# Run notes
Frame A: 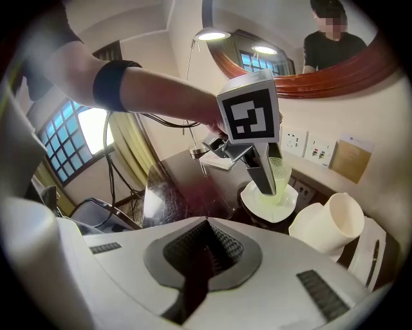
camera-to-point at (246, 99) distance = 8.3 centimeters
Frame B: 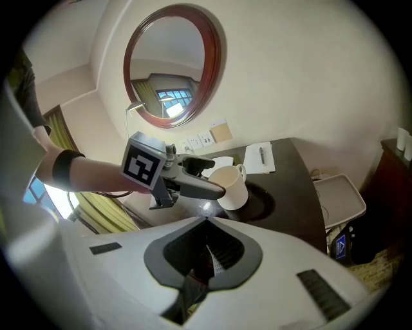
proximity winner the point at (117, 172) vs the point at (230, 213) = the point at (117, 172)
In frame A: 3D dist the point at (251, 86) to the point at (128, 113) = 130.7 centimeters
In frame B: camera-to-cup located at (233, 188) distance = 19.9 centimeters
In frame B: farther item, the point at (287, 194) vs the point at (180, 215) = the point at (180, 215)
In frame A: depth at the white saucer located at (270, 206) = 20.8 centimeters
